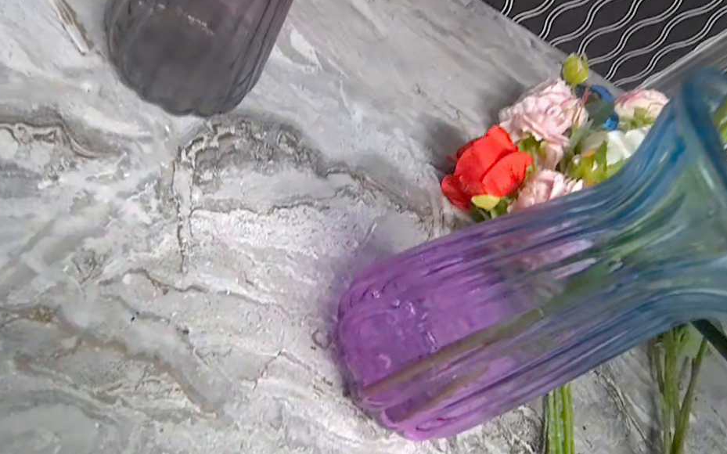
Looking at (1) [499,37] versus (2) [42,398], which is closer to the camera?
(2) [42,398]

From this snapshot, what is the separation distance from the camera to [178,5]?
0.272 metres

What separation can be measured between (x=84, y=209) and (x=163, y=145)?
6.8 centimetres

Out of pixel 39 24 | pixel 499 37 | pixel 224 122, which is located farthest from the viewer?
pixel 499 37

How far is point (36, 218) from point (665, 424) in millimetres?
547

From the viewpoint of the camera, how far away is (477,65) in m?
0.625

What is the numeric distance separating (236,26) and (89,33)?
0.366 feet

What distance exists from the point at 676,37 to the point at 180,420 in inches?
34.84

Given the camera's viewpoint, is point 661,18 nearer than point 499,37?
No

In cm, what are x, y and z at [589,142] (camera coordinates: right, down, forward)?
(22.5, -8.2, 57.7)

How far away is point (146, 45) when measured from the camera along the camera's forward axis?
0.289 meters

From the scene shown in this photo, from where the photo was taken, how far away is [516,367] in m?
0.253

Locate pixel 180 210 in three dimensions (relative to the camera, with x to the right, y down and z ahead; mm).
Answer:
(-111, -9, 302)

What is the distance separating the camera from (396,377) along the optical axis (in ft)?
0.946

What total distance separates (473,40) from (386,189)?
0.988 ft

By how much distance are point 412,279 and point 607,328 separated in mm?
97

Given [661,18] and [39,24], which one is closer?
[39,24]

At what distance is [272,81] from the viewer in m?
0.403

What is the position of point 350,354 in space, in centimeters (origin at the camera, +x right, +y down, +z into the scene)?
(-1.1, 7.1, 31.4)

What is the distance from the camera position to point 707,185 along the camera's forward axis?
0.600ft

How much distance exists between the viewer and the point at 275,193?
14.00 inches

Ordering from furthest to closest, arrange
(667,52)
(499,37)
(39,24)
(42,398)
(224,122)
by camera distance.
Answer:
1. (667,52)
2. (499,37)
3. (224,122)
4. (39,24)
5. (42,398)

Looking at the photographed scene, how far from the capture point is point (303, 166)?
0.383m
